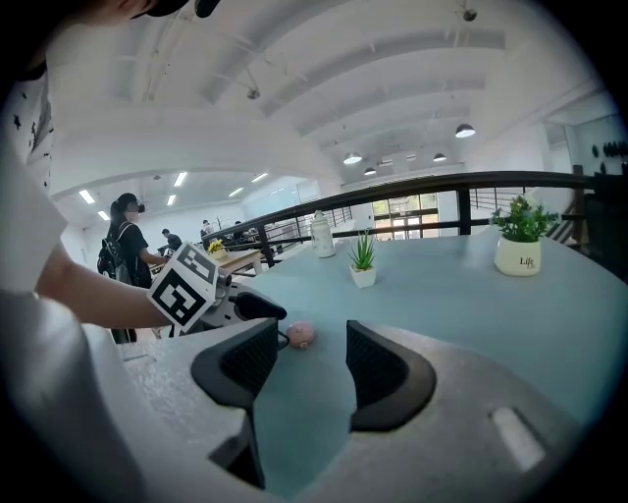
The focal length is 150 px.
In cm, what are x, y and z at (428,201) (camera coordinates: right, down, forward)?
(466.1, -184.8, 481.5)

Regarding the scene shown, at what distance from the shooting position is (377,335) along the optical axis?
65 millimetres

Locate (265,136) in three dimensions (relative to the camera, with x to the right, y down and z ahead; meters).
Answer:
(-1.119, -2.839, 3.143)

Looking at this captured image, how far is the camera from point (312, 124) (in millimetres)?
3550

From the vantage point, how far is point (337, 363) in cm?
16.9

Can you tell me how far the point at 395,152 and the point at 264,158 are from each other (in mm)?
4791

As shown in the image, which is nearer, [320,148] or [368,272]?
[368,272]

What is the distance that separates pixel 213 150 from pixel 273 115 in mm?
1932

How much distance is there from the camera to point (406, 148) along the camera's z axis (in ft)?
14.147

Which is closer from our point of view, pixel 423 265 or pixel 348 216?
pixel 423 265

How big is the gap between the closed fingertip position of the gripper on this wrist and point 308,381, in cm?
12.3

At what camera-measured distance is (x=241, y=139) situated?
2673 mm

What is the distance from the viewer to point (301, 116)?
3201mm

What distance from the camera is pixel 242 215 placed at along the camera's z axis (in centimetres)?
603.5

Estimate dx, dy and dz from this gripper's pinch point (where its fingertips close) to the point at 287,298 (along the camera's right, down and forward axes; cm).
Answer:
(-5.2, 7.5, 26.5)

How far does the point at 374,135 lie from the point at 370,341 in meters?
5.956

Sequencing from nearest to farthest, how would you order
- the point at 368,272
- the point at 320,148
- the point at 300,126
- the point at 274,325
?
the point at 274,325, the point at 368,272, the point at 300,126, the point at 320,148

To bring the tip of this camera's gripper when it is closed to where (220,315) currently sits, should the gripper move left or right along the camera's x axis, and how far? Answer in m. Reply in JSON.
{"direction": "left", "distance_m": 0.106}

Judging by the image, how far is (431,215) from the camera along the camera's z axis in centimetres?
488.5

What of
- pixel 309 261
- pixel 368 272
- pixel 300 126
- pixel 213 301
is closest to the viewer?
pixel 213 301

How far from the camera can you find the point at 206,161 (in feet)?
7.112

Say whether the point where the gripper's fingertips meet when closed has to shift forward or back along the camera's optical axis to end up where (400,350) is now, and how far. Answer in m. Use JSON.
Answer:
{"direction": "back", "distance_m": 0.057}

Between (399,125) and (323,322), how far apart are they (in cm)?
585.7

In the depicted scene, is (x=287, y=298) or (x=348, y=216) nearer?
(x=287, y=298)

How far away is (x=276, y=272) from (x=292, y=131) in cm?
489.4

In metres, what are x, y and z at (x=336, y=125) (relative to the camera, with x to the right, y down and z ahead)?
(0.773, -3.653, 3.627)

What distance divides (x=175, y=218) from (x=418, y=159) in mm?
9292
